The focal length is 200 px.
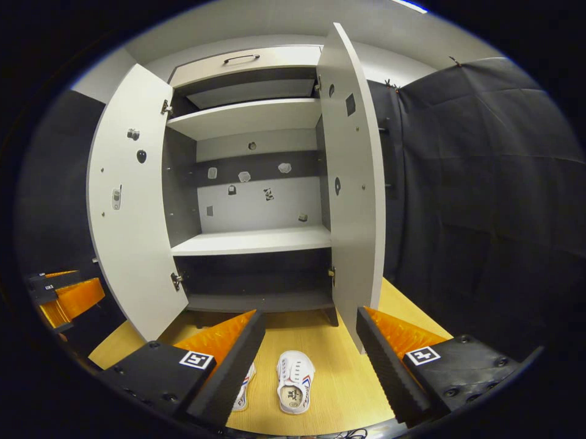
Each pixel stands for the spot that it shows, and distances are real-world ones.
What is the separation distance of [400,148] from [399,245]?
67.5 cm

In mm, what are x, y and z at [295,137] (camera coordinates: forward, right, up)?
(717, 4, 371)

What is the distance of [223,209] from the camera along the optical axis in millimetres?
749

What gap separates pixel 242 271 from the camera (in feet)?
2.434

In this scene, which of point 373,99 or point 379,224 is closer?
point 379,224

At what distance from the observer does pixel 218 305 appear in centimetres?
49.0

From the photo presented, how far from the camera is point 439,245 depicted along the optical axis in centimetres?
79.6

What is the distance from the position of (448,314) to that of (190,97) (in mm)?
1640

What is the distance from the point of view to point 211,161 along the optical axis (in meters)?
0.716

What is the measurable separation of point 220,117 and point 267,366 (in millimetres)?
817

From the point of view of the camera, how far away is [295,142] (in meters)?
0.720

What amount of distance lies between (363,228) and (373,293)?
0.107 metres

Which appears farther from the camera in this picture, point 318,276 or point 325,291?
point 318,276

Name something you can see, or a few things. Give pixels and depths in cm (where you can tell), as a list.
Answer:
- wood floor (335,389)
- shoe cabinet (256,241): 55.8 cm

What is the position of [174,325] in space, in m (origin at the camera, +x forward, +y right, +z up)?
(0.500, -0.427, -0.416)

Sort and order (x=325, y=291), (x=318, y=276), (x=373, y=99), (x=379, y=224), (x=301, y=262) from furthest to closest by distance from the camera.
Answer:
(x=373, y=99), (x=301, y=262), (x=318, y=276), (x=325, y=291), (x=379, y=224)

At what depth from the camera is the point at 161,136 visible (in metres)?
0.428

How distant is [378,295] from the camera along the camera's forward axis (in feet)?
0.776
